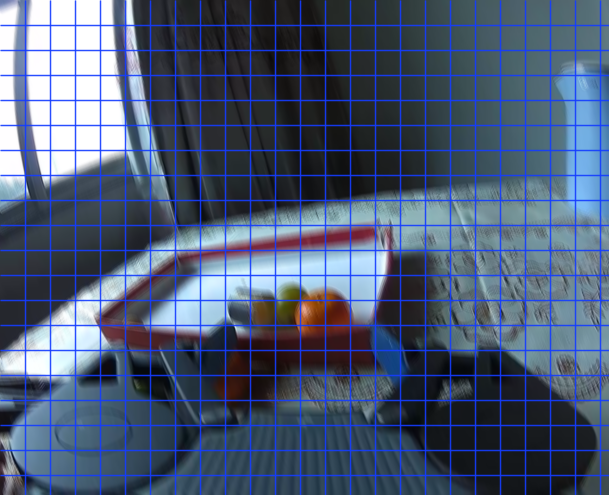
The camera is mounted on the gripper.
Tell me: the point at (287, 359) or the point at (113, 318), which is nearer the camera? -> The point at (287, 359), by the look of it.
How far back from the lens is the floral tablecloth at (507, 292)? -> Roughly 21.7 cm.
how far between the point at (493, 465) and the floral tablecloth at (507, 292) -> About 23.3 cm, straight-line.
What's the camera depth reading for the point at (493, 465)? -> It's 3.4 cm away.
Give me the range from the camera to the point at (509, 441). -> Maybe 3.9 cm.
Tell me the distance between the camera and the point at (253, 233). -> Close to 57.4 cm.
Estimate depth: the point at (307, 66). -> The depth is 113.4 cm.
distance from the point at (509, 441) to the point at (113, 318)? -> I'd say 39.2 cm.
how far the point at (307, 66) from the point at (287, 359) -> Straight line: 126.7 cm.
